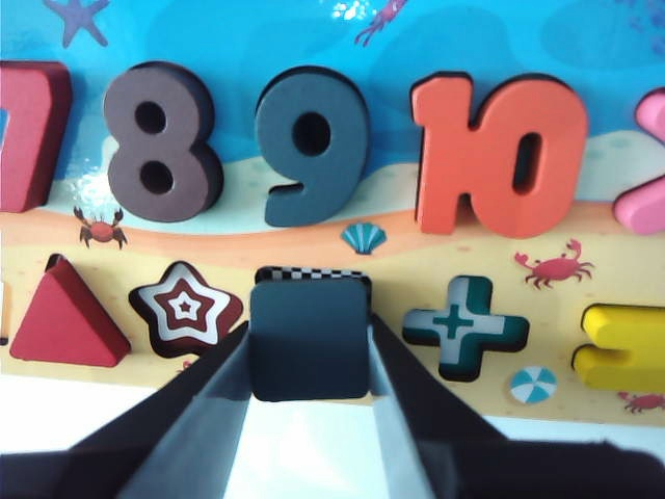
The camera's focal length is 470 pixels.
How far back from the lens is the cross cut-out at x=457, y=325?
Its depth is about 0.137 meters.
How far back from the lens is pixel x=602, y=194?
Its depth is about 0.116 meters.
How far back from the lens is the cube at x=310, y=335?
Its depth is about 0.120 meters.
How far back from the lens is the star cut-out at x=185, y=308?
Its depth is about 0.143 meters.
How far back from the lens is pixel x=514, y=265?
Its depth is about 0.124 meters.
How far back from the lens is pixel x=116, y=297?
Its depth is about 0.139 meters.
